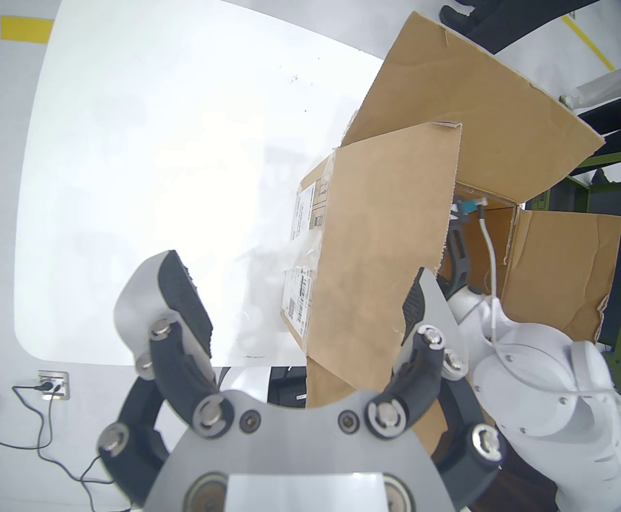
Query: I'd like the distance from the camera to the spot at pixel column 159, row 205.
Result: Around 347 mm
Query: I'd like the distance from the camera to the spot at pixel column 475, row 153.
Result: Around 250 mm
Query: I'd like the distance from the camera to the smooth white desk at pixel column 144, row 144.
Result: Around 333 mm
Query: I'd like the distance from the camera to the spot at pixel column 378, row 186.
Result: Around 202 mm
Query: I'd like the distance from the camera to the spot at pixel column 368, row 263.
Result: Around 205 mm
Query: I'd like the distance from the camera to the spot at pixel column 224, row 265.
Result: Around 381 mm
